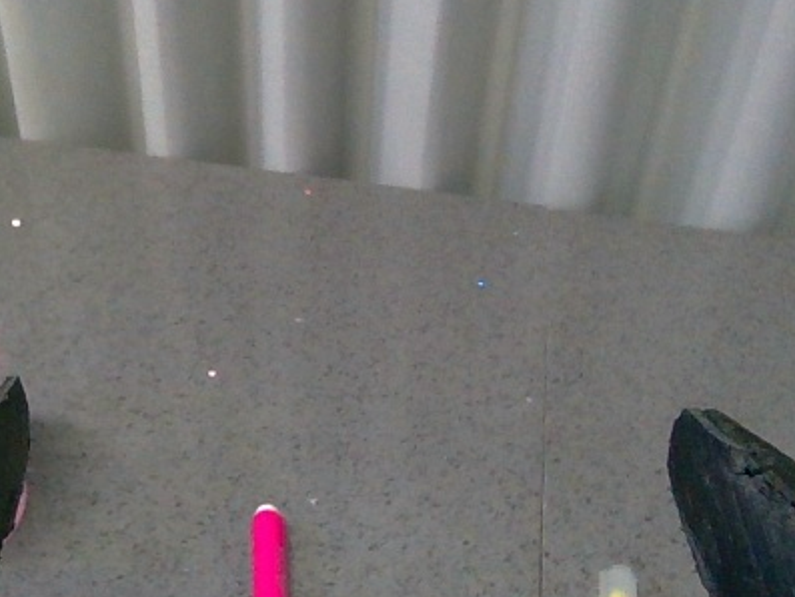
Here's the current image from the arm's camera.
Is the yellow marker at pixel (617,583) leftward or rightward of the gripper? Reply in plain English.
With the gripper as reference, the yellow marker at pixel (617,583) sits to the right.
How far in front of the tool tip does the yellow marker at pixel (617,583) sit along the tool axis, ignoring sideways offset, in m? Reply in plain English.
The fingertips would draw even with the yellow marker at pixel (617,583) after a forward move of 0.154 meters.
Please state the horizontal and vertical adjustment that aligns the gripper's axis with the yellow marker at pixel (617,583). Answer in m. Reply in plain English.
To center the yellow marker at pixel (617,583) on the tool axis, the gripper moves 0.139 meters to the right and 0.238 meters down.
